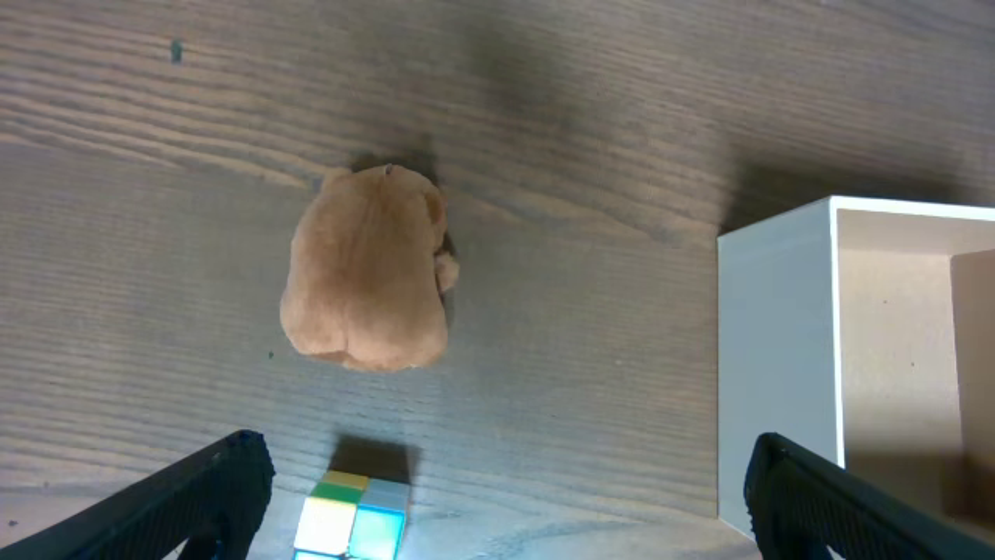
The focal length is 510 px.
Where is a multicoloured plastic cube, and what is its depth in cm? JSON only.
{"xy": [353, 515], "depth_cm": 25.4}
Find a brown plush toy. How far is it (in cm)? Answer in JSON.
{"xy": [375, 271], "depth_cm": 23.3}
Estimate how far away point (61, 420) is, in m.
0.282
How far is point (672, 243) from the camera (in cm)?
34.1
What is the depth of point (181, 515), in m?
0.073
